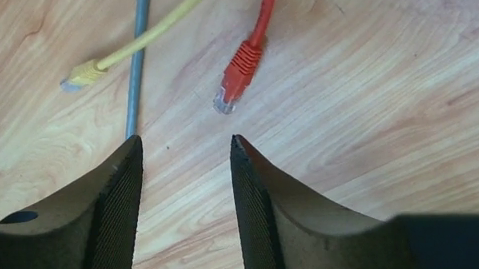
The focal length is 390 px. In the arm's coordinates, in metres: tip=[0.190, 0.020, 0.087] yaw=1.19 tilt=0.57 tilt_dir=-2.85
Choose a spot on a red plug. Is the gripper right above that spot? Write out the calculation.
Red plug: at (241, 68)
Spot straight below the gripper: (235, 77)
Error right in the picture: about 0.004 m
Error up in the picture: about 0.007 m
Picture right, in the arm's axes = (cos(yaw), sin(yaw)) = (cos(1.19), sin(1.19)) = (0.372, 0.928)
Picture up, in the arm's axes = (-sin(yaw), cos(yaw)) = (-0.928, 0.372)
Move = error right * picture right + error up * picture up = 0.004 * (0.372, 0.928) + 0.007 * (-0.928, 0.372) = (-0.005, 0.006) m
Goal = tip + move = (0.190, 0.020) + (-0.005, 0.006) = (0.185, 0.026) m
Length of the move = sqrt((-0.005)^2 + 0.006^2) = 0.008 m
Lined up (within 0.02 m)? 0.008 < 0.02, so yes
